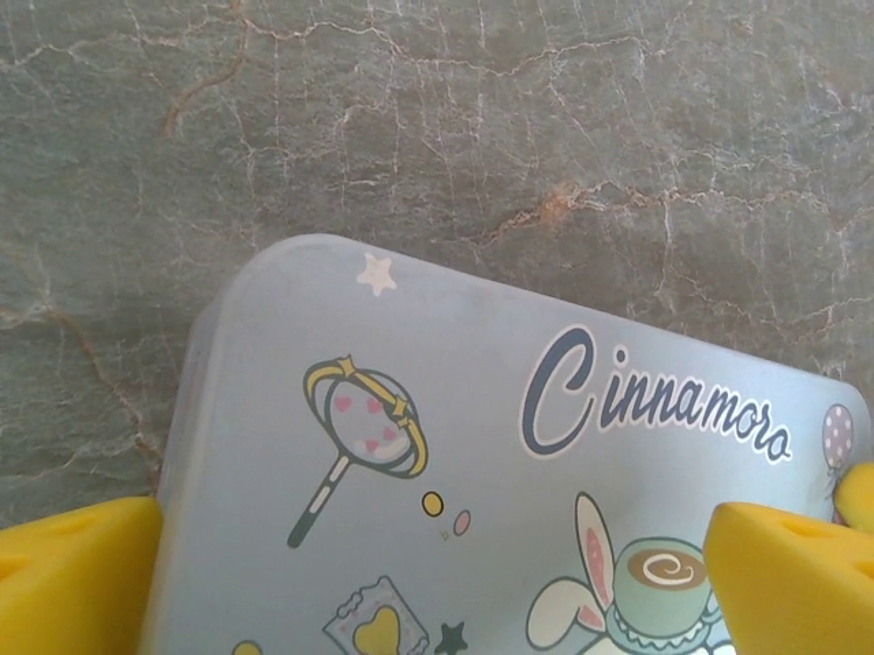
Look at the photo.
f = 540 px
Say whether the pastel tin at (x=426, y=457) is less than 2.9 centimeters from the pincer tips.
yes
